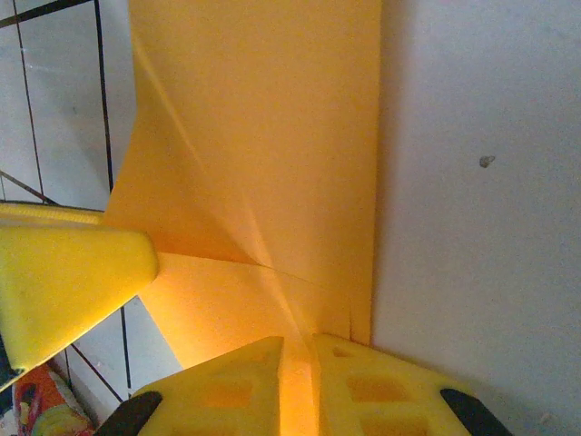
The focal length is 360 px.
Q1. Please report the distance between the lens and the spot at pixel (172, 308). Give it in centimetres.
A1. Around 13.0 centimetres.

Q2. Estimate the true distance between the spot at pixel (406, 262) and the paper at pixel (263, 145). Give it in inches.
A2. About 1.8 inches, straight-line.

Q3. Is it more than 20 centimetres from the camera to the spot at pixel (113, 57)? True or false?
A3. False

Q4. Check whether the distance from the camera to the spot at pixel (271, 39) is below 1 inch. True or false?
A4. False

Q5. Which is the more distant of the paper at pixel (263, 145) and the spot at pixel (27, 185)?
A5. It's the spot at pixel (27, 185).

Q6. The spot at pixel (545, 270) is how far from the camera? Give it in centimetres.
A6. It's roughly 5.8 centimetres from the lens.

